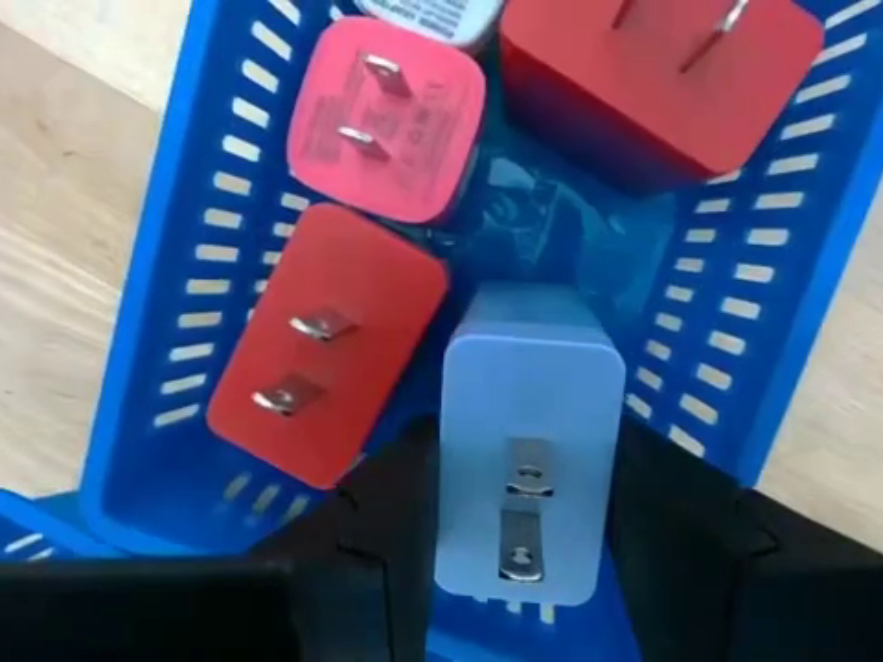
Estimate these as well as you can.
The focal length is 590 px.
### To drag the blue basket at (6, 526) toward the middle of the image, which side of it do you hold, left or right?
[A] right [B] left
[A]

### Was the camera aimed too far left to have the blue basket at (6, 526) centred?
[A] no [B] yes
[A]

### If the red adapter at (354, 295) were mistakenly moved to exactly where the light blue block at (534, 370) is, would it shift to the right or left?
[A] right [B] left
[A]

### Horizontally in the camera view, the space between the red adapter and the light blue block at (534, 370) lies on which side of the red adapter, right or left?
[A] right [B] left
[A]

